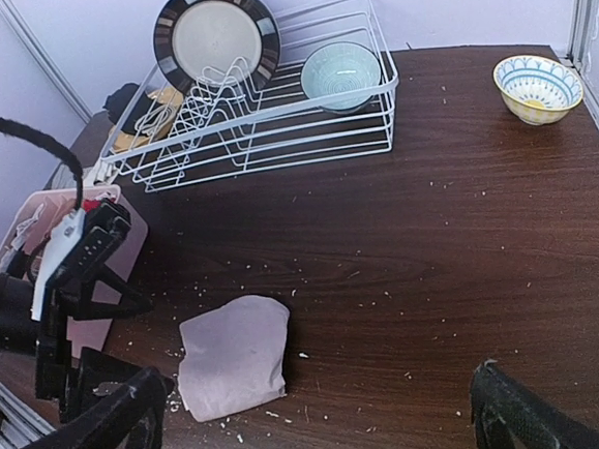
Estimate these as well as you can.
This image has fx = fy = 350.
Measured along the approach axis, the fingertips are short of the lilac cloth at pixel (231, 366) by 14.7 centimetres.
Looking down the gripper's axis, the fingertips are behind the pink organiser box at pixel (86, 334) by 19.1 centimetres.
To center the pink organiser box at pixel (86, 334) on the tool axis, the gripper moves 27.6 centimetres left and 19.5 centimetres down.
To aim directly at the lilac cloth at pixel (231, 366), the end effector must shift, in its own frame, down.
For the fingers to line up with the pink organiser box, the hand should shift 27.6 centimetres left.
